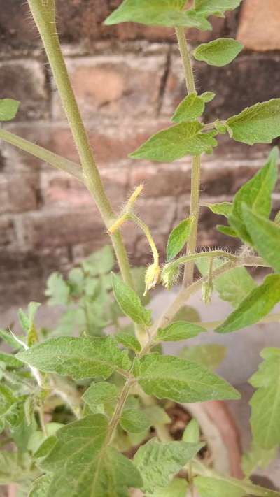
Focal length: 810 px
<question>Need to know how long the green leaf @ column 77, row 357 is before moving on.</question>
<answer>Around 0.059 metres.</answer>
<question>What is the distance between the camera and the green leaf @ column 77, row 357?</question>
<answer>Around 0.426 metres.</answer>
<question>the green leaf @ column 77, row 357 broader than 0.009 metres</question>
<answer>Yes.</answer>
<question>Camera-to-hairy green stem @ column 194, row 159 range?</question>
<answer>Around 0.437 metres.</answer>
